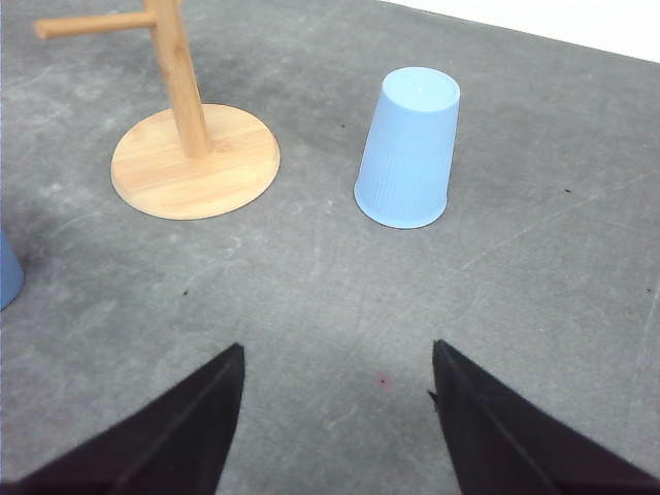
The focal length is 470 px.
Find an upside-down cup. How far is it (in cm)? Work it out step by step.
Position in the image: (409, 147)
Opposite edges: (392, 227), (431, 69)
Size in the image = sqrt((431 - 392)**2 + (227 - 69)**2) = 163 px
Actual size ~ 12.6 cm
Distance from the camera = focal length * actual size / size in the image = 470 * 12.6 / 163 = 36.3 cm
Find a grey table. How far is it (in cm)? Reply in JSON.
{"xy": [537, 309], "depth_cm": 35.1}
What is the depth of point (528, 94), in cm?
53.2
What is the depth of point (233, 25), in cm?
60.7
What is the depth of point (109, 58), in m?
0.55
